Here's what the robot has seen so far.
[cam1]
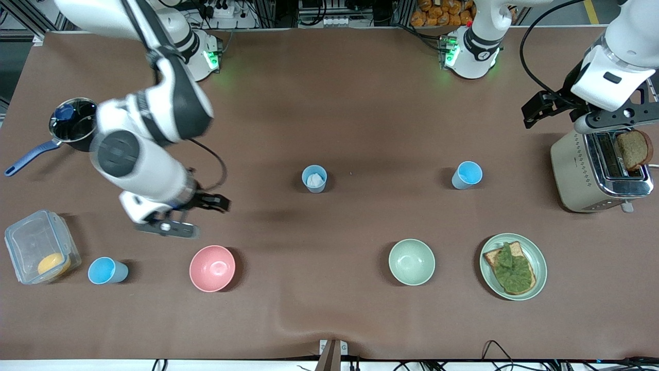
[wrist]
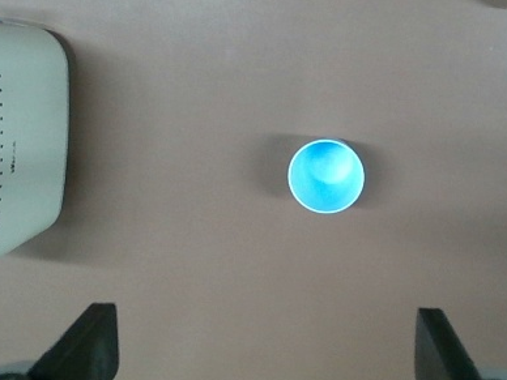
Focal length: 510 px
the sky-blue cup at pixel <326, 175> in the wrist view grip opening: 3 in.
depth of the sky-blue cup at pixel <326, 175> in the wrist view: 24 in.
